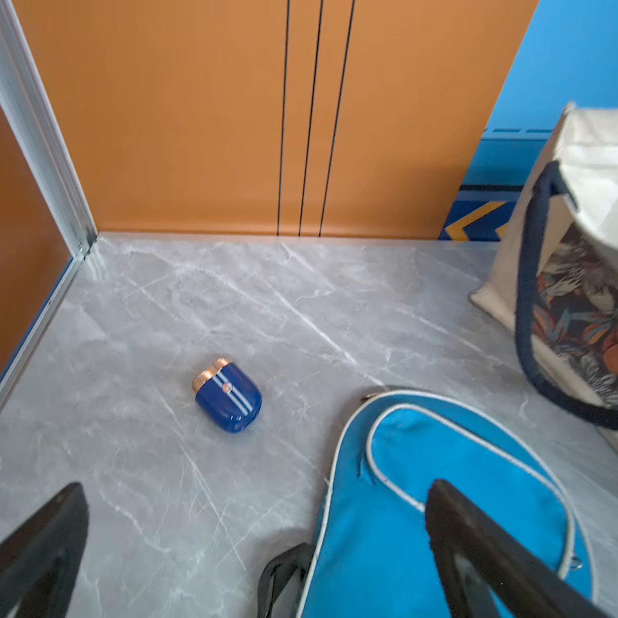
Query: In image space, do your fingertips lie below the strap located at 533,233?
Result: yes
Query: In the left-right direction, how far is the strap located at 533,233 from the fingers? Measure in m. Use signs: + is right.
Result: +0.231
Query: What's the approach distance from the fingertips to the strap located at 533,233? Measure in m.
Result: 0.223
